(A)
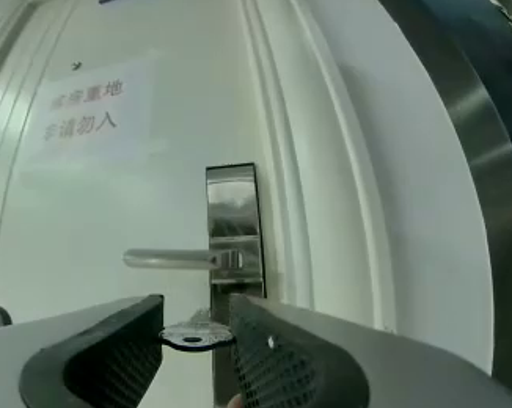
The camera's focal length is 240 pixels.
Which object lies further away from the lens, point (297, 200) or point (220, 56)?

point (220, 56)

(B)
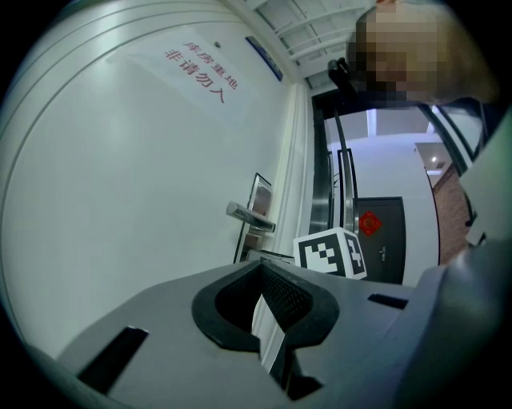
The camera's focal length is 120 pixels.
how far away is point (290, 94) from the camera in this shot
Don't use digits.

five hundred twenty-six millimetres

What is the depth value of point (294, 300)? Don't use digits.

sixty-five millimetres

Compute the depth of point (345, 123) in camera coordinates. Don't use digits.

two thousand four hundred eighty-one millimetres

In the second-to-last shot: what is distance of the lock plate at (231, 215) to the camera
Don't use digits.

two hundred ninety-eight millimetres

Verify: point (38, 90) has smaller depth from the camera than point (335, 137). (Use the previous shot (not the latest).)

no

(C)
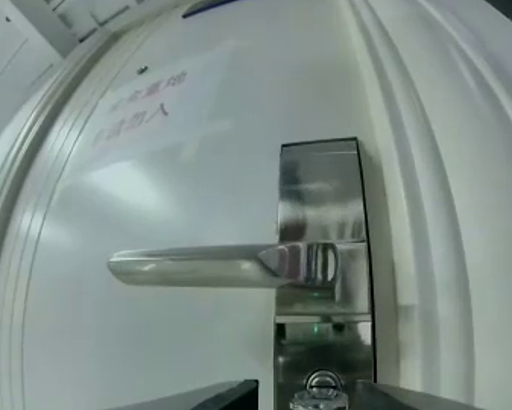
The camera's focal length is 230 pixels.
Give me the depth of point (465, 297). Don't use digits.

eighty millimetres

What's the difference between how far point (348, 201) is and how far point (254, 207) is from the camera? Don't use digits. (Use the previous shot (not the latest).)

one hundred ninety-four millimetres

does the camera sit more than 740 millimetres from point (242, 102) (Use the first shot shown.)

no

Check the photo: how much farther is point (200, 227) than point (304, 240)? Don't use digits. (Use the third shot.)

forty-eight millimetres

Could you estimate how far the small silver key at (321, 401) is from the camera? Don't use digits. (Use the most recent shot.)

ninety-eight millimetres

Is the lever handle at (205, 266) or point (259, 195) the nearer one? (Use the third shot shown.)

the lever handle at (205, 266)

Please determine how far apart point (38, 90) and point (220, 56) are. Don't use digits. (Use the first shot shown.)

four hundred thirty-nine millimetres

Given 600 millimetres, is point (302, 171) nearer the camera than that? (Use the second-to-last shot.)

yes

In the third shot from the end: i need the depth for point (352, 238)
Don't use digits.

two hundred fifty-two millimetres

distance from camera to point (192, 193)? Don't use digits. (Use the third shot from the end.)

three hundred thirteen millimetres

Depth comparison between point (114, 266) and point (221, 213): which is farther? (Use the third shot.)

point (221, 213)

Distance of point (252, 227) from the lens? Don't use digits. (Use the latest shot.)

one hundred eighty-four millimetres

